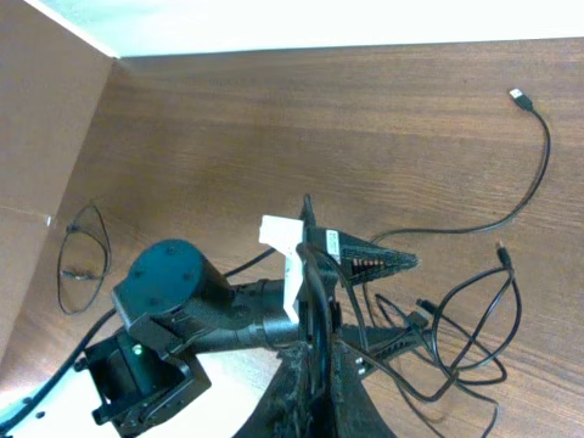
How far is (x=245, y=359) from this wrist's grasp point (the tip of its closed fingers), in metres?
0.544

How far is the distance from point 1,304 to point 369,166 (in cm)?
85.6

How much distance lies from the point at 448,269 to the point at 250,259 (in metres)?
0.307

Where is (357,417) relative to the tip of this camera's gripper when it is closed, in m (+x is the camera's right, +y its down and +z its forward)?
(0.003, -0.005, -0.036)

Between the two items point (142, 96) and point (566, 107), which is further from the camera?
point (142, 96)

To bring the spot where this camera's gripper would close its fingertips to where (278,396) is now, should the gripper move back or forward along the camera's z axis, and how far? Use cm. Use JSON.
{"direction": "back", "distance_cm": 2.8}

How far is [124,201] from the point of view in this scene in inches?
33.25

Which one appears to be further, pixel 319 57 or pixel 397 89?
pixel 319 57

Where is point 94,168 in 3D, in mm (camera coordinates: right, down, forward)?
(-449, -115, 933)

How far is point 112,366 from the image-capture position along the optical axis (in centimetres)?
32.3

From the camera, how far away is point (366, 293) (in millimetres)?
528

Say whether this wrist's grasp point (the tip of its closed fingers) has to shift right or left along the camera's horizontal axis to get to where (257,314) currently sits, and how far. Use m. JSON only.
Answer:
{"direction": "left", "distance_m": 0.034}

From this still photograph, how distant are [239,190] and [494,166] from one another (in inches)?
16.04

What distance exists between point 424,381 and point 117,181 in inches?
28.66

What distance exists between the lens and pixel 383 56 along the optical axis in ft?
2.009

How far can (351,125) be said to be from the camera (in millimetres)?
611

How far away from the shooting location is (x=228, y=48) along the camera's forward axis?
79.7 cm

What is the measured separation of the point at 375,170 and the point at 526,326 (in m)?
0.279

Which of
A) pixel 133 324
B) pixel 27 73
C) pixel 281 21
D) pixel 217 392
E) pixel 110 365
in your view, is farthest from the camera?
pixel 27 73

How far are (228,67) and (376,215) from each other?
1.489ft

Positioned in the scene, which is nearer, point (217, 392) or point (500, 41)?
point (500, 41)

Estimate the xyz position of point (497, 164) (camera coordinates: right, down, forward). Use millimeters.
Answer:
(262, -69, 484)

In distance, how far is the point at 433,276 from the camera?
490mm

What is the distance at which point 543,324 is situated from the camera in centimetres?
41.6

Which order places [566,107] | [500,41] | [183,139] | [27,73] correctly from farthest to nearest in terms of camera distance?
[27,73] > [183,139] > [500,41] > [566,107]

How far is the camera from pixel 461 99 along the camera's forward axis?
20.86 inches

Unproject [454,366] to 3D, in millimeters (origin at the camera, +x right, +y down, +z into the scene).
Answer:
(192, 174, 450)
